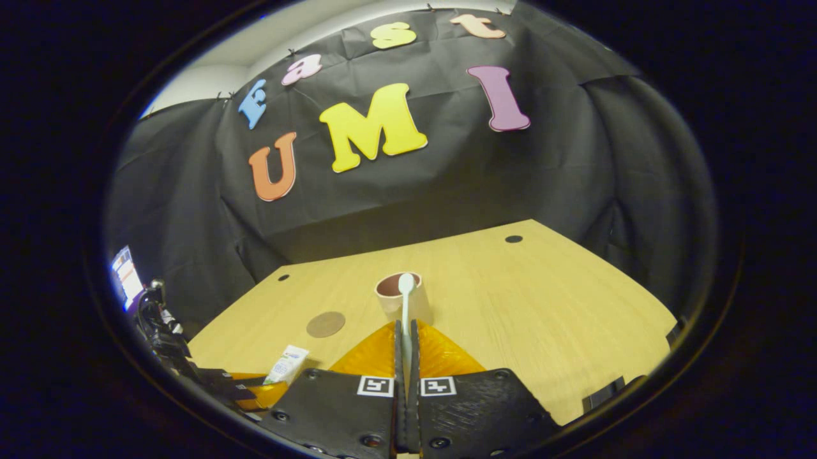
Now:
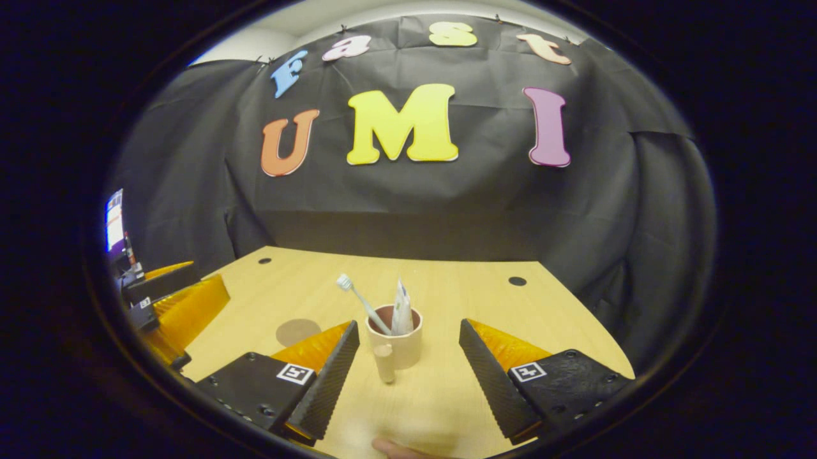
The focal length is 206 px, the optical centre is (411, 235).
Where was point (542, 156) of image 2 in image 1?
[502, 123]
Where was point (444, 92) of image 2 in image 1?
[400, 89]
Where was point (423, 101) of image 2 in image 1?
[384, 102]
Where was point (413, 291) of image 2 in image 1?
[419, 269]
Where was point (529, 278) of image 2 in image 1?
[525, 235]
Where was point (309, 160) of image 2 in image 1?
[300, 178]
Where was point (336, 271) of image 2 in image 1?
[348, 270]
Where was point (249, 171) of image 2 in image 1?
[247, 202]
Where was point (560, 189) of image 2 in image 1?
[530, 149]
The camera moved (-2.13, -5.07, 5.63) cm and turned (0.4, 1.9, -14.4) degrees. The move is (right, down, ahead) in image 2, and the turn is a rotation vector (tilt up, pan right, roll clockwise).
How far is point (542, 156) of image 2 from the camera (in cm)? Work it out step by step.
Match in image 1: (502, 123)
Lens distortion: too large to triangulate
Depth by eye: about 45.9 cm
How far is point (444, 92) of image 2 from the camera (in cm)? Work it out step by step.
Match in image 1: (400, 89)
Lens distortion: too large to triangulate
Depth by eye: about 49.1 cm
